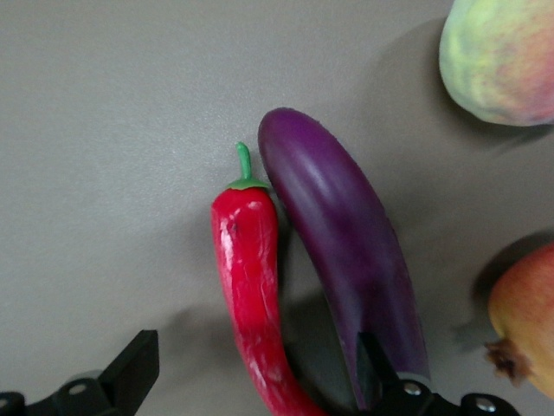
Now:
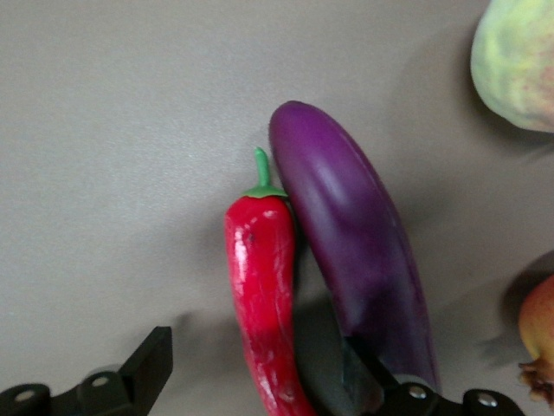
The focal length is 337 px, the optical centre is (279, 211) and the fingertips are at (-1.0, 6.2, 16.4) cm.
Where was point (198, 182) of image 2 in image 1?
[182, 177]
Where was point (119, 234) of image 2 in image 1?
[108, 228]
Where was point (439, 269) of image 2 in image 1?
[415, 258]
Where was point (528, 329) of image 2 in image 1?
[496, 312]
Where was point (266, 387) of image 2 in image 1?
[255, 368]
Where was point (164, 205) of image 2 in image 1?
[149, 200]
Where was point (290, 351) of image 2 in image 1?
[277, 335]
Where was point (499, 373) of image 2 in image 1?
[470, 354]
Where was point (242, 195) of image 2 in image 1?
[226, 188]
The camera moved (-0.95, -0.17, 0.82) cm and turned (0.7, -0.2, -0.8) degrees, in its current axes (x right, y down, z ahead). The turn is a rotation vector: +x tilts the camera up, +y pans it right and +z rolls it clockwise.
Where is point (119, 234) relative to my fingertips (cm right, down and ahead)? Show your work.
Same point in image 1: (108, 228)
Lens distortion: small, but the point shifts too little to triangulate reliably
Depth by eye ≈ 16.2 cm
Right of the camera = (x - centre x) · depth / focal length = (119 - 279) · 16.2 / 337 = -7.7 cm
Down from the camera = (y - centre y) · depth / focal length = (234 - 211) · 16.2 / 337 = 1.1 cm
From the fingertips = (right, down, depth) - fingertips = (-7.7, 1.1, 16.2) - (-1.0, 6.2, 16.4) = (-6.7, -5.1, -0.2) cm
If I closed now, would that point be between the fingertips? no
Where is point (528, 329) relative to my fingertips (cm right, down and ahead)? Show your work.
Same point in image 1: (496, 312)
Lens distortion: small
Corrected for the turn = (496, 312) rotated by (-0.7, 0.2, 0.8) degrees = (497, 320)
Parallax in x = 497 - 528 = -31 px
Pixels from centre = 497 - 279 = 218 px
Depth = (focal length · move right - pixels from centre · move ahead) / parallax = (337 · (-0.95) - 218 · 0.82) / (-31) = (-320.15 - 178.76) / (-31) = -498.91 / (-31) = 16.1 cm
Right of the camera = (x - centre x) · depth / focal length = (528 - 279) · 16.1 / 337 = 11.9 cm
Down from the camera = (y - centre y) · depth / focal length = (329 - 211) · 16.1 / 337 = 5.6 cm
From the fingertips = (right, down, depth) - fingertips = (11.9, 5.6, 16.1) - (-1.0, 6.2, 16.4) = (12.9, -0.6, -0.3) cm
If I closed now, would that point be between the fingertips? no
